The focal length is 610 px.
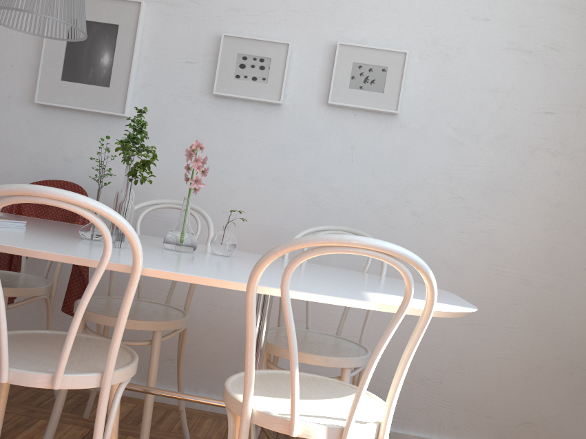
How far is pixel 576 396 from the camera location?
267 cm

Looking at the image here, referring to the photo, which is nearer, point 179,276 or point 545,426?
point 179,276

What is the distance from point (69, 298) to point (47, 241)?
1025mm

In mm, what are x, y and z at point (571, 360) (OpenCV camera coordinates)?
(1203, 612, 2672)

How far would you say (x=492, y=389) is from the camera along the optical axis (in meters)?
2.69

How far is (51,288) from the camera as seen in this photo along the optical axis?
2.41 m

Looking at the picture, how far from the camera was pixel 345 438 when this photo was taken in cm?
127

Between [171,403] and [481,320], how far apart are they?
143 centimetres

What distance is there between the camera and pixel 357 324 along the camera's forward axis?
272cm

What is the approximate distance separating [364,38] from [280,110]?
49 centimetres

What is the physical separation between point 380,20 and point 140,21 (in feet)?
3.51

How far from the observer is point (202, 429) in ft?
8.26

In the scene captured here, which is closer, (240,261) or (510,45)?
(240,261)

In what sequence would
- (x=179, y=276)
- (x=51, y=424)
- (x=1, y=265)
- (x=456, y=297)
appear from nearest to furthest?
(x=179, y=276), (x=456, y=297), (x=51, y=424), (x=1, y=265)

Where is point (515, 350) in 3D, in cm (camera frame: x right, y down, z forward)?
(97, 57, 268)

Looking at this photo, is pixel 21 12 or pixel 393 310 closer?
pixel 393 310

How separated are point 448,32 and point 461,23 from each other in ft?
0.23

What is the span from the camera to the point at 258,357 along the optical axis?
5.81ft

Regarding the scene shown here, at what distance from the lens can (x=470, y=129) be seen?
269 cm

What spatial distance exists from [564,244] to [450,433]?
37.9 inches

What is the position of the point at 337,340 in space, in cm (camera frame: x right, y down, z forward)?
(16, 44, 222)

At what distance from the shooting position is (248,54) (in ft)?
8.85

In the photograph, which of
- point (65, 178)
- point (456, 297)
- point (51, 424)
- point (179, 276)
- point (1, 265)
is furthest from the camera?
point (65, 178)
